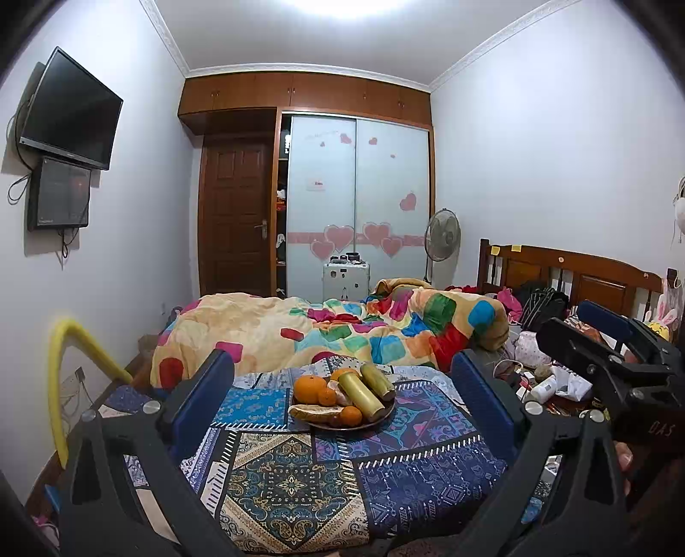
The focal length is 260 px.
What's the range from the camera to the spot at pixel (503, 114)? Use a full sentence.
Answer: The z-distance from the camera to the spot at pixel (503, 114) is 1362 mm.
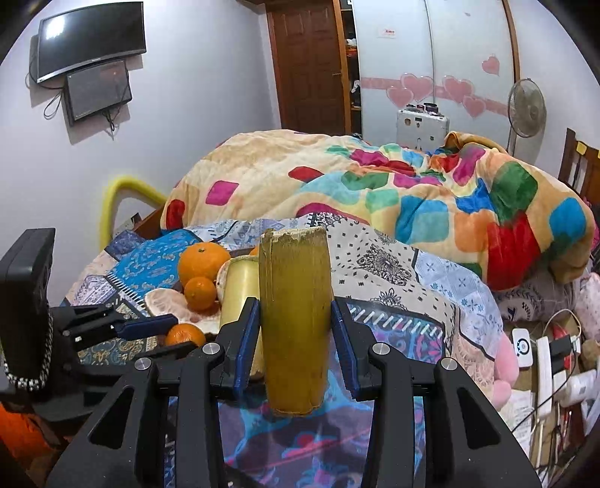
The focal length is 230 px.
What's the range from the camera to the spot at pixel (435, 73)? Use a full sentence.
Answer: The z-distance from the camera to the spot at pixel (435, 73) is 1147 mm.
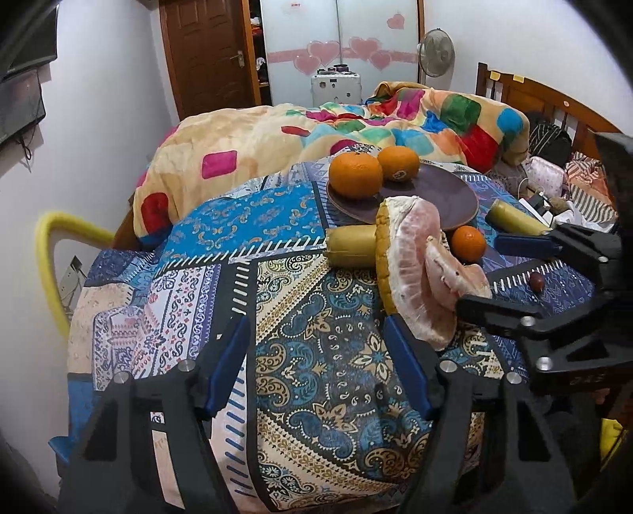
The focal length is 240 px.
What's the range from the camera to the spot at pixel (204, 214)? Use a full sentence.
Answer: The z-distance from the camera to the spot at pixel (204, 214) is 317 mm.
